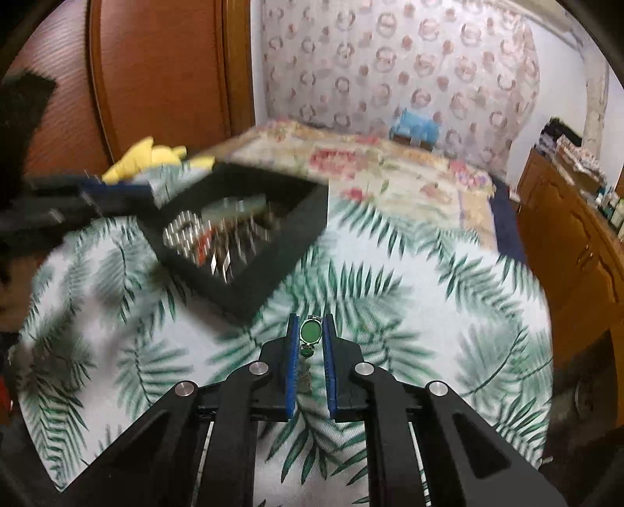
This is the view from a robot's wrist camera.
Measured from the camera, the spot at (390,184) is 88.0 cm away.
The z-distance from the camera to the spot at (337,325) is 17.5 cm.
The distance from the camera to the spot at (317,412) is 13.3 cm.
A straight line from the spot at (337,325) to the spot at (299,309) would be 3.2 cm long.
The depth of the spot at (299,309) is 18.5 cm.
Between the spot at (162,189) and the spot at (183,139), the nearer to the camera turns out to be the spot at (162,189).
